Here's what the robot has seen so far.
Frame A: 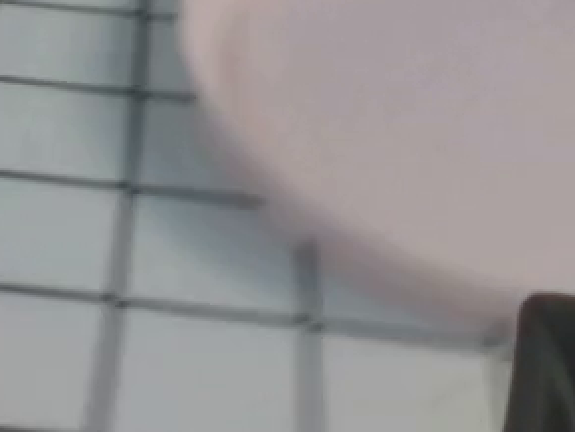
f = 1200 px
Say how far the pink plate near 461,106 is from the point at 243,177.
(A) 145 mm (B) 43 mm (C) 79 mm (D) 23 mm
(C)
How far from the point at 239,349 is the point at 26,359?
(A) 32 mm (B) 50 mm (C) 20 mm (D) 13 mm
(B)
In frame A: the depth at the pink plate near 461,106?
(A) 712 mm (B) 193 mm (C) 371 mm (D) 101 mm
(C)
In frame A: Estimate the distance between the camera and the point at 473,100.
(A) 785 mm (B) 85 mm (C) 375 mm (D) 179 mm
(C)
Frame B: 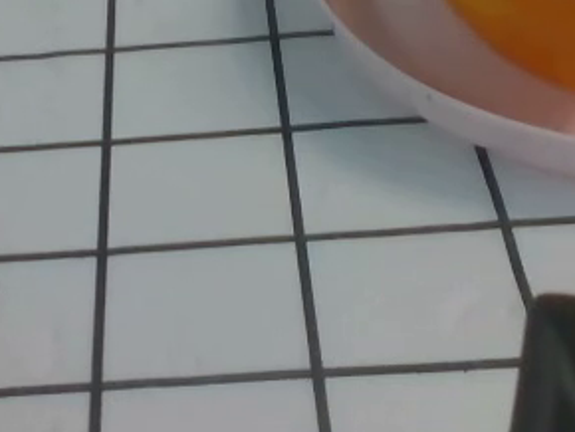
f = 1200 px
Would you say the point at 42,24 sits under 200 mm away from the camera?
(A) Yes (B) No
(B)
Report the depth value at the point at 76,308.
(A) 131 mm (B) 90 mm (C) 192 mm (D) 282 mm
(D)
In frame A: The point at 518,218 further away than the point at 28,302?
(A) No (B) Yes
(B)
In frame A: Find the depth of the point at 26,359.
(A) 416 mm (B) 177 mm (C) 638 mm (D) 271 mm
(D)
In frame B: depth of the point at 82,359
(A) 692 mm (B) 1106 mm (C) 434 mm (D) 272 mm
(D)
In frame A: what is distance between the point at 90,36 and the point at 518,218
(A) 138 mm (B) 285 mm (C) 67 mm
(A)
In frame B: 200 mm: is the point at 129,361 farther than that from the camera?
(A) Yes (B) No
(A)
